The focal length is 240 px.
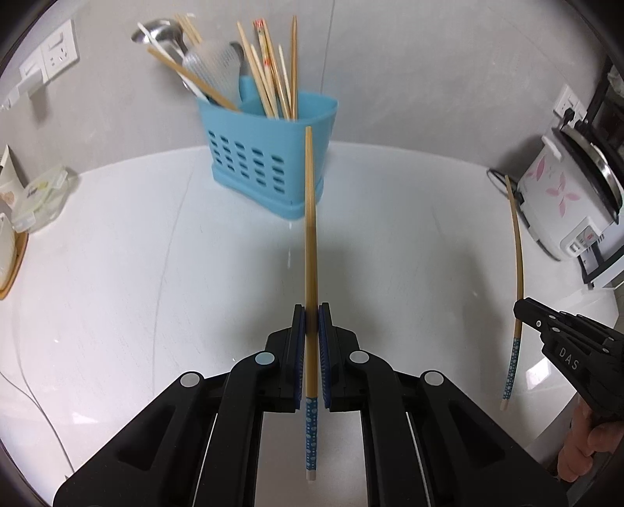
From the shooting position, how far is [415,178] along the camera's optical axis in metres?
0.363

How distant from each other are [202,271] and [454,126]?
478 mm

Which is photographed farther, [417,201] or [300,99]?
[417,201]

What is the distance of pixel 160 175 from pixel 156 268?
0.173 m

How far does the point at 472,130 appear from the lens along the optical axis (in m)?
0.344

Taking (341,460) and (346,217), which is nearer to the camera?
(341,460)

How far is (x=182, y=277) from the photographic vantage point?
242mm

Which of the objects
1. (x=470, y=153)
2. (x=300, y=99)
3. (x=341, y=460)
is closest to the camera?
(x=341, y=460)

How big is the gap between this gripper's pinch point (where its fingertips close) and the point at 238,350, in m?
0.119

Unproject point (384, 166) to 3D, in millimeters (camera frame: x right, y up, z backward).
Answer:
(124, 150, -366)

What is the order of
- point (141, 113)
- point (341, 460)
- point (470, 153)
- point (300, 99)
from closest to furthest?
point (341, 460), point (300, 99), point (141, 113), point (470, 153)

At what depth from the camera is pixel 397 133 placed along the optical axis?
36.6 cm

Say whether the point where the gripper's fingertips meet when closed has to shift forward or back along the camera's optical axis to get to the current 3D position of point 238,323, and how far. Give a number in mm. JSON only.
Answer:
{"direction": "forward", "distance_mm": 94}

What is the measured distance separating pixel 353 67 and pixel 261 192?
0.227 m

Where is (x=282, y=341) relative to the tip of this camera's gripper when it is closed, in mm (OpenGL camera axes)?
(-10, 1, 41)

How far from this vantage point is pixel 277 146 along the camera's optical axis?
208mm

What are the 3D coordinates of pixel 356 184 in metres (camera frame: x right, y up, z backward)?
(0.069, 0.105, -0.336)

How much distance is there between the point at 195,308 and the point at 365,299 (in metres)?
0.180

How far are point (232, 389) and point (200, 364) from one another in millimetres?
174

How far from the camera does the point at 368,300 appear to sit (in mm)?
249

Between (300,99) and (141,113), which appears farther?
(141,113)

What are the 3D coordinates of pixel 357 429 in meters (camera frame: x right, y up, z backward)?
(0.045, -0.164, -0.181)

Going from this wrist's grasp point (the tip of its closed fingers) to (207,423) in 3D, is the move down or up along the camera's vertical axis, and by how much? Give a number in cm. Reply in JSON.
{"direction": "down", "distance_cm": 1.8}

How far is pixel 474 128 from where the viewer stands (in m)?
0.338

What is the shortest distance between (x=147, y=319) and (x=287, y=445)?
0.193 metres

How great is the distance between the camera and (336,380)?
7.0cm

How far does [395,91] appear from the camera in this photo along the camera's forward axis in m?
0.292
